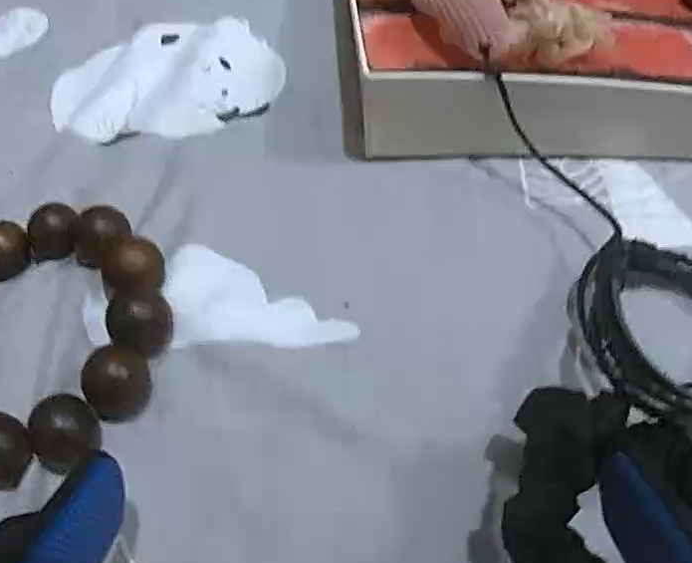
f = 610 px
How far back from the lens is pixel (579, 211)? Use a full sentence.
Answer: From the viewpoint of this photo, pixel (579, 211) is 20.4 centimetres away.
Now find how far pixel (262, 394) is from pixel (580, 130). Use a full sentence.
Answer: The segment joining pixel (580, 130) and pixel (262, 394) has a length of 14.8 centimetres.
Less than 6 centimetres from the camera: is that where pixel (64, 419) is?
Answer: No.
